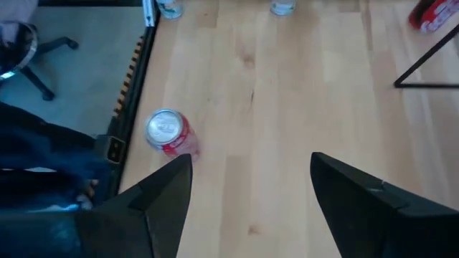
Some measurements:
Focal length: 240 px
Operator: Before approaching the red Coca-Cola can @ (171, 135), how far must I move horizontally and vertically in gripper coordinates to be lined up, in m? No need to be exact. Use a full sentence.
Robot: The sideways and vertical offset from the gripper's axis to the red Coca-Cola can @ (171, 135) is 0.09 m left and 0.07 m down.
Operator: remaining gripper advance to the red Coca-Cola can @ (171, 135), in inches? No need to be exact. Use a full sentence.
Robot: The gripper's remaining advance to be level with the red Coca-Cola can @ (171, 135) is 8 in.
